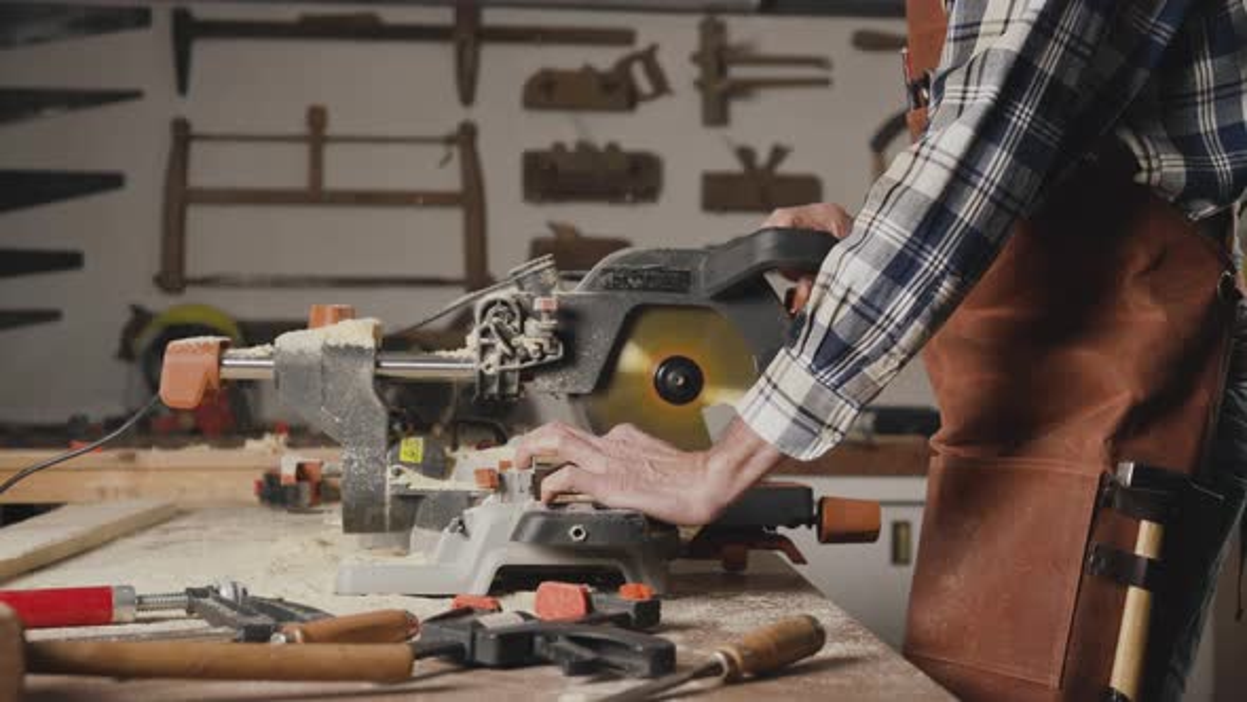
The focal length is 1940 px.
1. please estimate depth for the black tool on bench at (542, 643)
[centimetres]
147.3 centimetres
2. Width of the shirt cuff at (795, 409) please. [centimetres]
8.6 centimetres
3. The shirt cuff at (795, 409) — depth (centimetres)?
163.0 centimetres
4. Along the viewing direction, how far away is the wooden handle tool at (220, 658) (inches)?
53.0 inches
